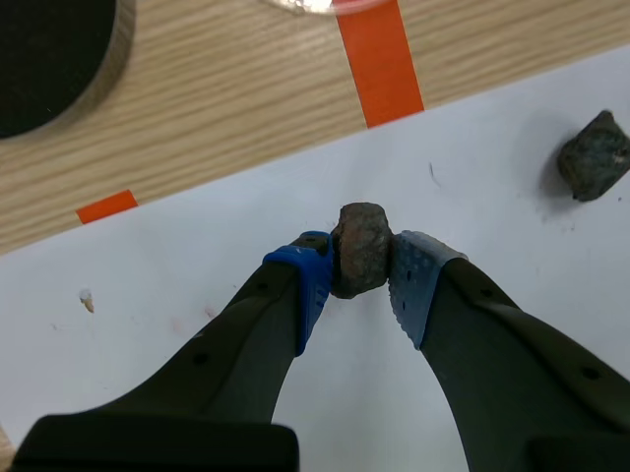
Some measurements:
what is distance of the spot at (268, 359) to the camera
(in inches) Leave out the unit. 3.8
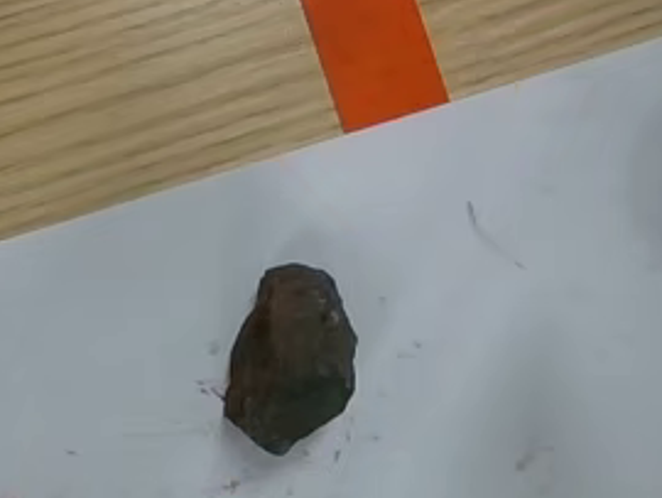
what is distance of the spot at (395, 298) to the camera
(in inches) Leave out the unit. 6.8
